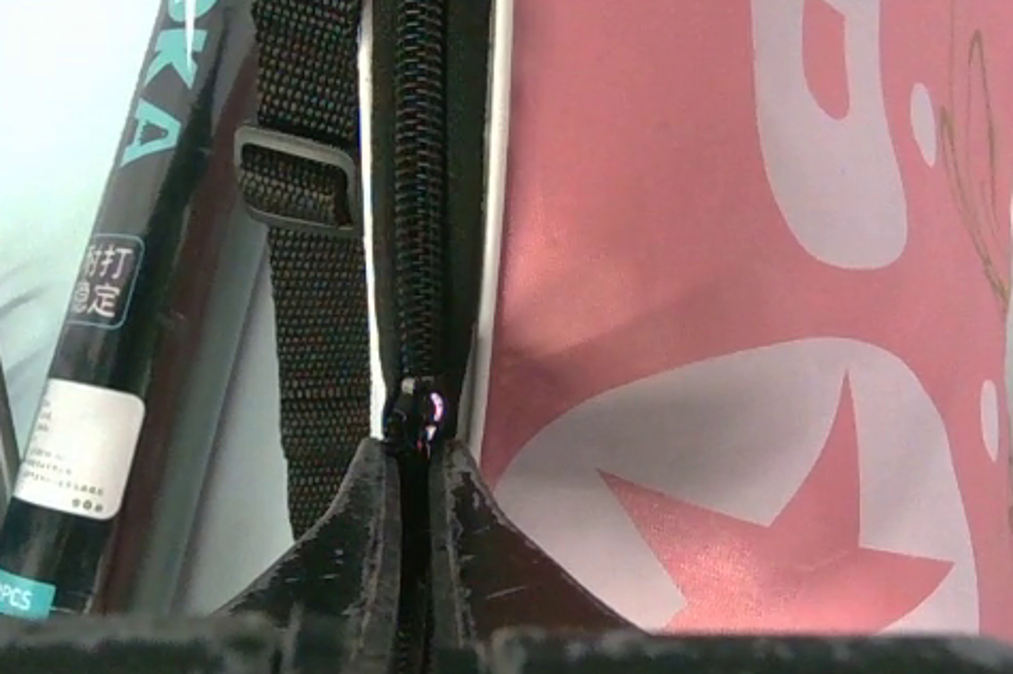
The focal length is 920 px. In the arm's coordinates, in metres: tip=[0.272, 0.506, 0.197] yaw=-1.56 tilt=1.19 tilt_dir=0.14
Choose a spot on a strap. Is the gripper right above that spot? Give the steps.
Strap: pixel (303, 58)
Where the gripper would land: (589, 540)
Error right in the picture ≈ -0.008 m
Error up in the picture ≈ 0.059 m
Picture right, in the arm's axes = (cos(yaw), sin(yaw)) = (cos(-1.56), sin(-1.56)) = (0.011, -1.000)
Picture up, in the arm's axes = (-sin(yaw), cos(yaw)) = (1.000, 0.011)
Move = error right * picture right + error up * picture up = -0.008 * (0.011, -1.000) + 0.059 * (1.000, 0.011) = (0.059, 0.009) m
Goal = tip + move = (0.272, 0.506) + (0.059, 0.009) = (0.331, 0.515) m
Length of the move = sqrt(0.059^2 + 0.009^2) = 0.060 m
Lined up (within 0.02 m)? 0.060 >= 0.02, so no
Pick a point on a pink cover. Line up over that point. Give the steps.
Pink cover: pixel (748, 458)
Where the gripper would land: (589, 540)
Error right in the picture ≈ 0.052 m
Error up in the picture ≈ 0.002 m
Picture right, in the arm's axes = (cos(yaw), sin(yaw)) = (cos(-1.56), sin(-1.56)) = (0.011, -1.000)
Picture up, in the arm's axes = (-sin(yaw), cos(yaw)) = (1.000, 0.011)
Move = error right * picture right + error up * picture up = 0.052 * (0.011, -1.000) + 0.002 * (1.000, 0.011) = (0.003, -0.052) m
Goal = tip + move = (0.272, 0.506) + (0.003, -0.052) = (0.275, 0.454) m
Length of the move = sqrt(0.003^2 + (-0.052)^2) = 0.052 m
Lined up before the move (within 0.02 m)? 0.052 >= 0.02, so no
